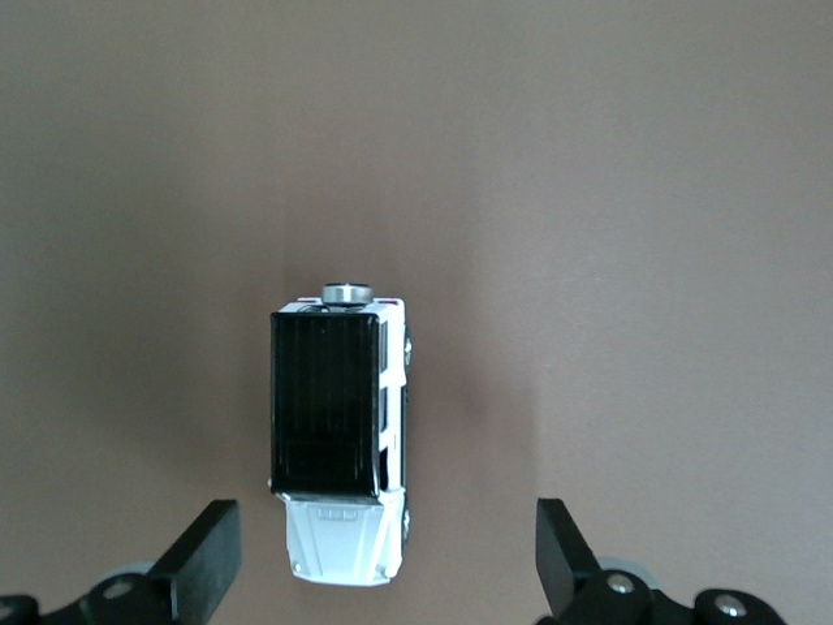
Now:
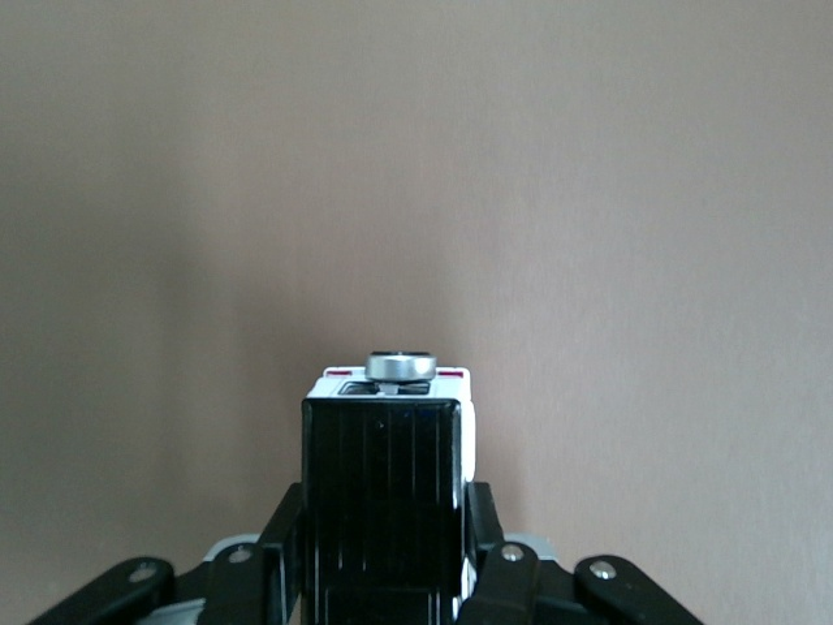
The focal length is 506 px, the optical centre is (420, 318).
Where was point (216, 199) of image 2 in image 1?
[215, 401]
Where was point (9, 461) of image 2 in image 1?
[70, 579]
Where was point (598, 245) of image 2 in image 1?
[499, 458]
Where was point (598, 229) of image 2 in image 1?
[499, 446]
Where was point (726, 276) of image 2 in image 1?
[598, 489]
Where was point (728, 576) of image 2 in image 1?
out of view
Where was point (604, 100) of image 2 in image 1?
[511, 343]
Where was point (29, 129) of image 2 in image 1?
[80, 337]
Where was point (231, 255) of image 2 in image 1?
[225, 444]
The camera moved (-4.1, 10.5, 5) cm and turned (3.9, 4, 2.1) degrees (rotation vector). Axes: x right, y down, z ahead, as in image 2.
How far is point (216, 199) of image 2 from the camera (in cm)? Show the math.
In image 1: (215, 401)
Lens distortion: small
Corrected for the turn = (215, 401) rotated by (-3.9, -4, -2.1) degrees = (173, 449)
Parallax in y = 449 − 199 = 250 px
Pixels from centre = 449 − 318 = 131 px
Depth = (focal length × move down − pixels from centre × move ahead) / parallax = (506 × 10.5 − 131 × 5) / 250 = (5313 − 655) / 250 = 4658 / 250 = 18.6 cm
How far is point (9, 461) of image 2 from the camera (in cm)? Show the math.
In image 1: (70, 579)
Lens distortion: small
Corrected for the turn = (70, 579) rotated by (-3.9, -4, -2.1) degrees = (11, 655)
Parallax in y = 655 − 461 = 194 px
Pixels from centre = 655 − 318 = 337 px
Depth = (focal length × move down − pixels from centre × move ahead) / parallax = (506 × 10.5 − 337 × 5) / 194 = (5313 − 1685) / 194 = 3628 / 194 = 18.7 cm
